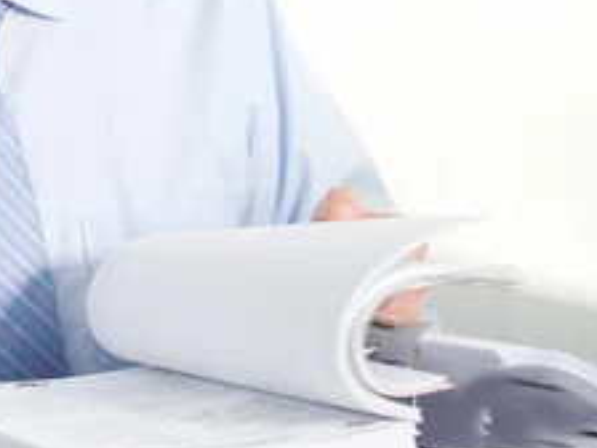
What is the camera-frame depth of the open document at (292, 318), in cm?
146.9
